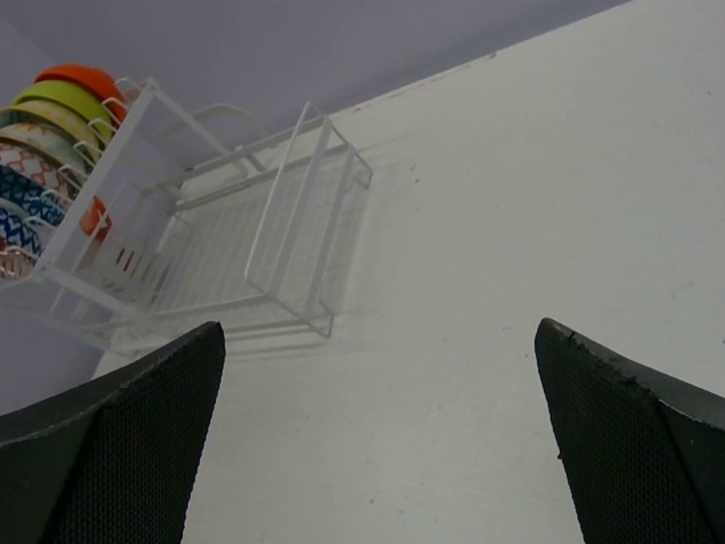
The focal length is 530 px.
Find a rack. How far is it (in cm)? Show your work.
Pixel: (216, 230)
Opposite edges: (140, 351), (203, 110)
Size in pixels = √((203 - 140)² + (351 - 110)²) = 249 px
Actual size ≈ 36.8 cm
Depth = focal length × actual size / size in pixels = 530 × 36.8 / 249 = 78.3 cm
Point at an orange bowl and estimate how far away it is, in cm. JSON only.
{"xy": [91, 79], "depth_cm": 63.8}
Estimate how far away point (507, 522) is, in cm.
39.1
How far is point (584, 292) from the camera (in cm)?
45.6
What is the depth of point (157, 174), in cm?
83.6
